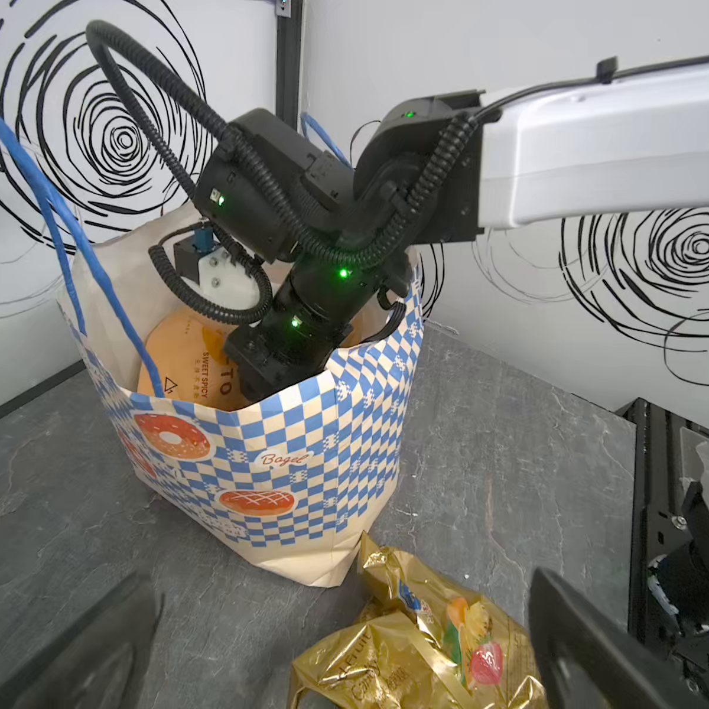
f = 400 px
1. From the hand camera, give the large gold snack packet @ (432, 651)'s vertical offset from the gripper centerline. A rough figure will do.
Down by 218 mm
2. what sideways move puts the gripper in line with the large gold snack packet @ (432, 651)? A rough figure will do.
Right by 66 mm
3. What's the remaining forward stroke to the large gold snack packet @ (432, 651)? A rough figure will do.
107 mm
